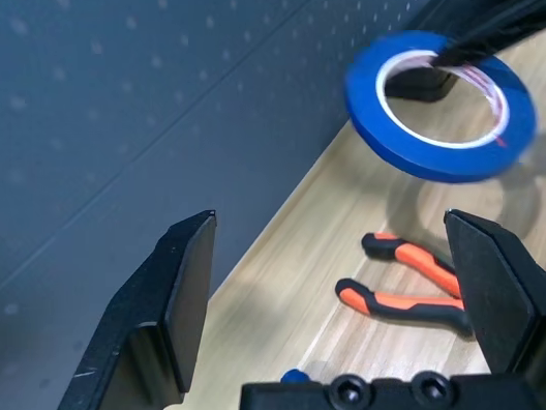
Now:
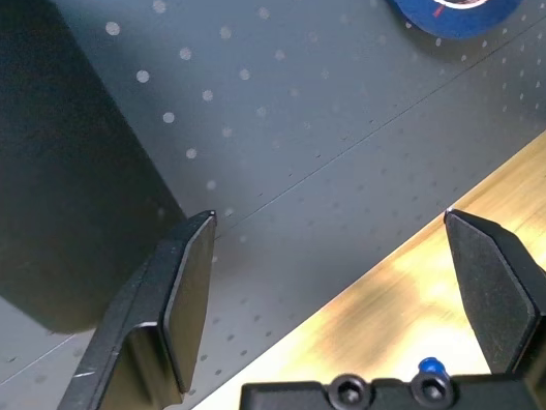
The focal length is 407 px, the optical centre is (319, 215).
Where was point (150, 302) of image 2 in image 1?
on the gripper
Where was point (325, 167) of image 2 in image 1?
[102, 198]
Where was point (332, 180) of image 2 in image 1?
[119, 211]
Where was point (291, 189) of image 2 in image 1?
[61, 235]
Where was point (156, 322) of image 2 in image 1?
on the gripper
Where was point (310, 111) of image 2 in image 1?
[52, 136]
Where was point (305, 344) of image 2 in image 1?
hidden
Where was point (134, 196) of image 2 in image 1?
out of view
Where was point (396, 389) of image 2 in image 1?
on the gripper
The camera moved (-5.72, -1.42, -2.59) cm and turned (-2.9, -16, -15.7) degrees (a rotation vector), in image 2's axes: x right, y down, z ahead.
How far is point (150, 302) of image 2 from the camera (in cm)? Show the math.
Match in image 1: it moves with the camera, so can't triangulate
Depth ≈ 8.4 cm
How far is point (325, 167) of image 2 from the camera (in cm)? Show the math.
Match in image 1: (102, 198)
Lens distortion: small
Corrected for the turn = (102, 198) rotated by (2.9, 16, 15.7) degrees = (244, 142)
Shift in x = 244 − 325 = -81 px
Pixels from centre = 244 − 319 = -75 px
Depth = (focal length × move right − pixels from centre × move ahead) ÷ shift = (407 × (-5.72) − (-75) × (-2.59)) ÷ (-81) = (-2328.04 − 194.25) ÷ (-81) = -2522.29 ÷ (-81) = 31.1 cm
